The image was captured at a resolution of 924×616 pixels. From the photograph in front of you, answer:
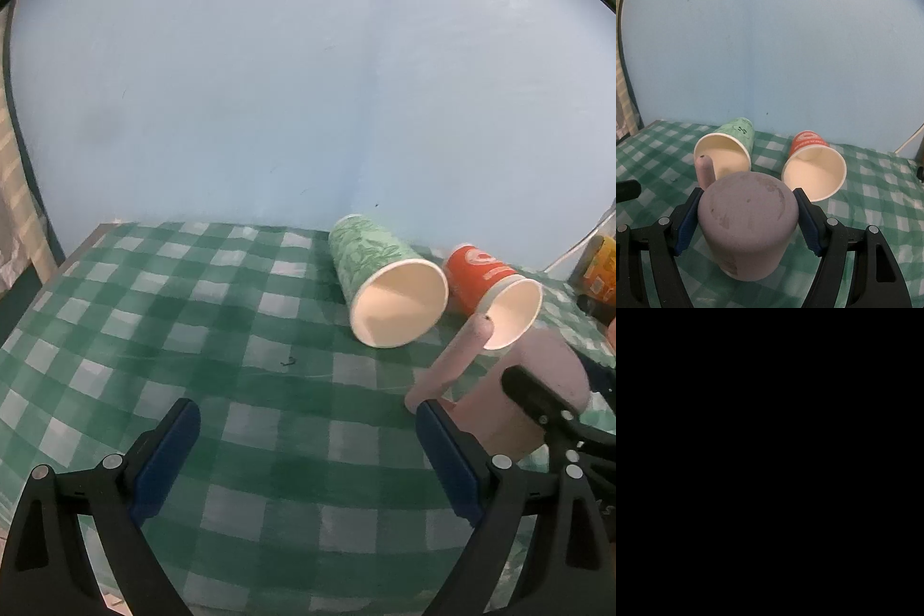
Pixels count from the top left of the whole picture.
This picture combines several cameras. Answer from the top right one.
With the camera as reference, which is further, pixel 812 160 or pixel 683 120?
pixel 683 120

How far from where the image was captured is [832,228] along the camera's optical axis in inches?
2.89

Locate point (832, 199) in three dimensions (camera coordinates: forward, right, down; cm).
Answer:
(21.6, 9.7, 6.9)

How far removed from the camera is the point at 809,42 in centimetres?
25.4

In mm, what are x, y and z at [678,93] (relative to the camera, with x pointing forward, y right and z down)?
(378, -266, -185)

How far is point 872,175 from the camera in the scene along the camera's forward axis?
0.863 ft

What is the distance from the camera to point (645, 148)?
0.29 meters

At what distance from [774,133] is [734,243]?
1.080ft

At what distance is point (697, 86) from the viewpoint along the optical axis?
0.36m

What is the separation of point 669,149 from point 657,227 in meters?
0.29

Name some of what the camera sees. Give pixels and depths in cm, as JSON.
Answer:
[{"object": "orange paper cup", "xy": [814, 166], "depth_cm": 24.7}, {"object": "green paper cup", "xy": [729, 149], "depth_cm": 24.8}, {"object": "mauve cup", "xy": [748, 224], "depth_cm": 7.6}]

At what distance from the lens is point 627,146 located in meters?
0.29

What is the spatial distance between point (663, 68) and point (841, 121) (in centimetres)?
52.4

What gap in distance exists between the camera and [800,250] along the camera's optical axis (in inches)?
5.97

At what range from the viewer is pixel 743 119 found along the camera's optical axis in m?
0.29

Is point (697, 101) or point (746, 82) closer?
point (746, 82)

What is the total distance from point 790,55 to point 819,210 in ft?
1.01

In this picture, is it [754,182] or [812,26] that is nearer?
[754,182]
